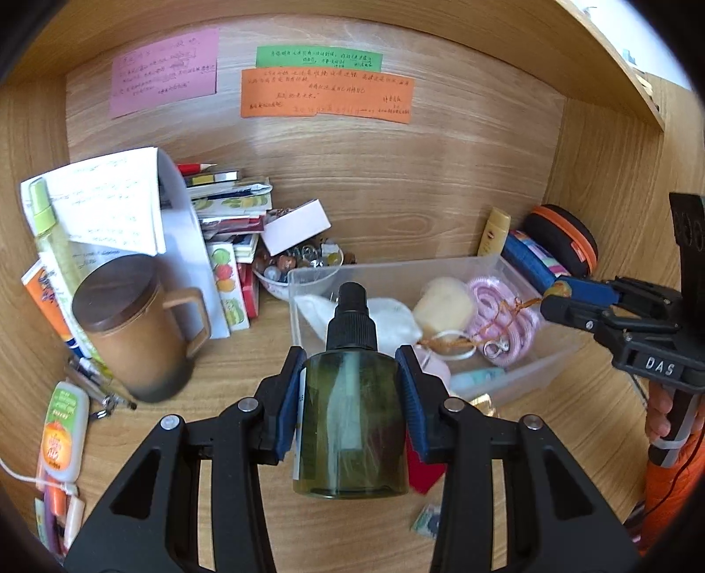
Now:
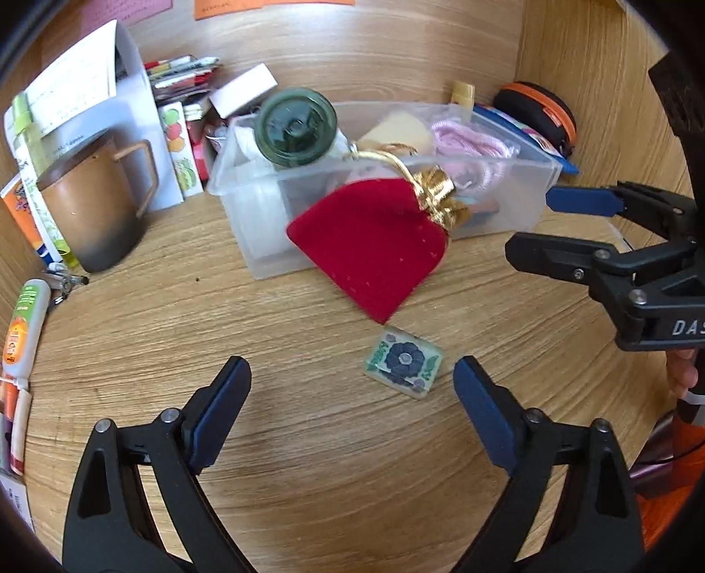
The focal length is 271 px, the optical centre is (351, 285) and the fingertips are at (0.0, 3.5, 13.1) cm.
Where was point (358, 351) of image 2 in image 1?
[406, 516]
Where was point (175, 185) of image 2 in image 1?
[222, 321]
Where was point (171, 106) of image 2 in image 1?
[221, 246]
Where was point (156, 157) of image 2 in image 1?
[206, 299]
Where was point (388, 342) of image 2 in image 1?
[429, 513]
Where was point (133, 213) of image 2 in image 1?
[183, 355]
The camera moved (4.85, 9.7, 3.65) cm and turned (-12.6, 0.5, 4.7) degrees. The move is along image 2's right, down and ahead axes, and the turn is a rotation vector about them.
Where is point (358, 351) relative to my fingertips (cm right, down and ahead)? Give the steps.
Match in image 1: (406, 516)
Lens distortion: too large to triangulate
Depth ≈ 14.2 cm
Right of the camera = (x - centre x) * depth / focal length = (358 - 351) * 14.2 / 271 = 0.4 cm
Down from the camera = (y - centre y) * depth / focal length = (351 - 285) * 14.2 / 271 = 3.5 cm
Offset = (right, down, depth) - fingertips = (0.4, 3.5, 14.2) - (0.0, 3.5, 13.1) = (0.4, 0.0, 1.1) cm
Would the fingertips close on that exact spot? maybe
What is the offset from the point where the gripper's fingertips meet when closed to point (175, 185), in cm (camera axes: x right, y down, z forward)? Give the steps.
Match in image 1: (222, 321)
Lens distortion: too large to triangulate
Depth ≈ 22.7 cm
Right of the camera ≈ -18.6 cm
Down from the camera ≈ -10.5 cm
Offset = (right, down, depth) - fingertips = (-18.6, -10.5, 22.7) - (0.0, 3.5, 13.1) = (-18.6, -14.0, 9.6) cm
Would the fingertips close on that exact spot? no
